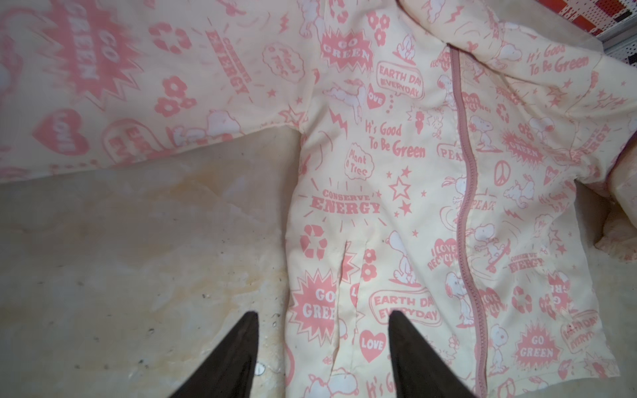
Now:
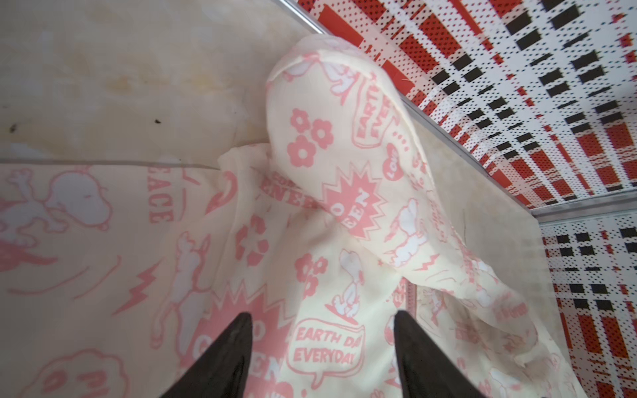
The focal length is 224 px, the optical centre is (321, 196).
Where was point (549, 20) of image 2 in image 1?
out of view
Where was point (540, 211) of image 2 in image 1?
[609, 33]
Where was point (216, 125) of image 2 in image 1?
out of view
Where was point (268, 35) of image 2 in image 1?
out of view
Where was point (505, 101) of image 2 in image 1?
out of view
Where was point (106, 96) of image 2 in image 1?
out of view
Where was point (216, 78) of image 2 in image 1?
out of view
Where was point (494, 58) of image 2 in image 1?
out of view
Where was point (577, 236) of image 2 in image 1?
out of view
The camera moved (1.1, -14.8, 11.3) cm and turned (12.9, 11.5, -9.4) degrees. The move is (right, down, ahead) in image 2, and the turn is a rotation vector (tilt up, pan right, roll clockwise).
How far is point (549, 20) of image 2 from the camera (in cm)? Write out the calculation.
Same point in image 1: out of view, so can't triangulate
Estimated depth ≈ 27.1 cm
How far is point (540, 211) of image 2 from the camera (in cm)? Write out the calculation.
Same point in image 1: (609, 33)
Lens distortion: small, but non-square pixels can throw off triangulation
Estimated depth ≈ 59.8 cm
